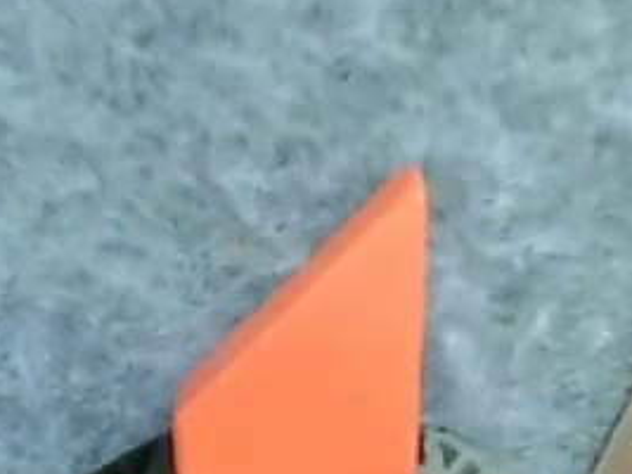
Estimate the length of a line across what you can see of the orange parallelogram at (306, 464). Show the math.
True size ≈ 2.5 cm
Opposite edges: (177, 460), (416, 469)
Size in the image = sqrt((416 - 177)^2 + (469 - 460)^2) = 239 px
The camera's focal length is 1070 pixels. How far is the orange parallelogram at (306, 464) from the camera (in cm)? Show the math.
Depth = focal length * true size / size in the image = 1070 * 2.5 / 239 = 11.2 cm
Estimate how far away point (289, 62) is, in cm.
10.7
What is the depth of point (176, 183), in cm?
11.2
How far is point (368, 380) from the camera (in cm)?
10.9
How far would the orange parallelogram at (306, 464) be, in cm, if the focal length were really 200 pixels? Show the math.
Depth = focal length * true size / size in the image = 200 * 2.5 / 239 = 2.1 cm
